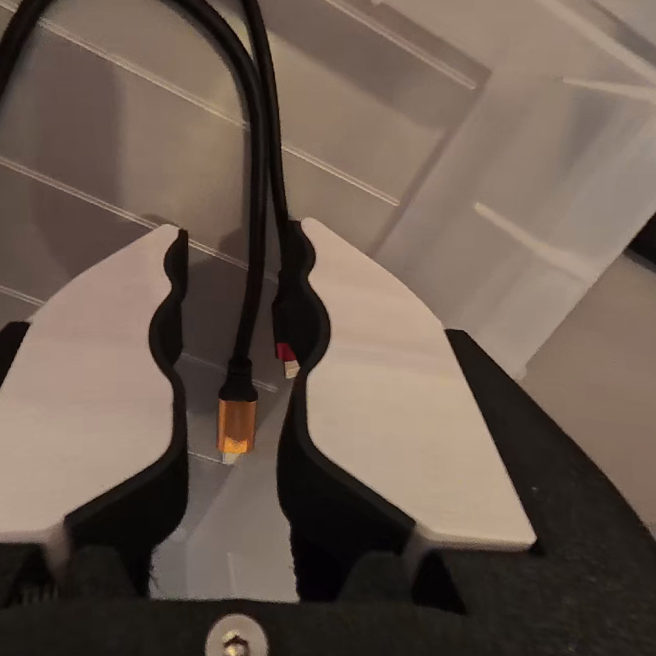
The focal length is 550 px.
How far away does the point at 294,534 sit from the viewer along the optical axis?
150 mm

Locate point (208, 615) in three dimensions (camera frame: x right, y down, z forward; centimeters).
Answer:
(-1.2, 2.6, 5.2)

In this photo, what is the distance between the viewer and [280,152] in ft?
0.431

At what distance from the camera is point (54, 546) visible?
0.061m

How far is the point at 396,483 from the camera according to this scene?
0.240 feet

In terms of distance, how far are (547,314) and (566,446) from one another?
43 mm

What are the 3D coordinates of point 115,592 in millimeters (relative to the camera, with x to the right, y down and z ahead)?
(-22, 27, 57)

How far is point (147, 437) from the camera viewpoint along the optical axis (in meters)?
0.073

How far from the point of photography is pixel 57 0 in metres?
0.105

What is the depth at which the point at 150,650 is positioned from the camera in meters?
0.051

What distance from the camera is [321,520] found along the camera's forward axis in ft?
0.248

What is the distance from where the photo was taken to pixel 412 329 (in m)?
0.098

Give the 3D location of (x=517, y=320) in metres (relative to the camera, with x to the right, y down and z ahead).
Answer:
(0.037, -0.003, 0.120)
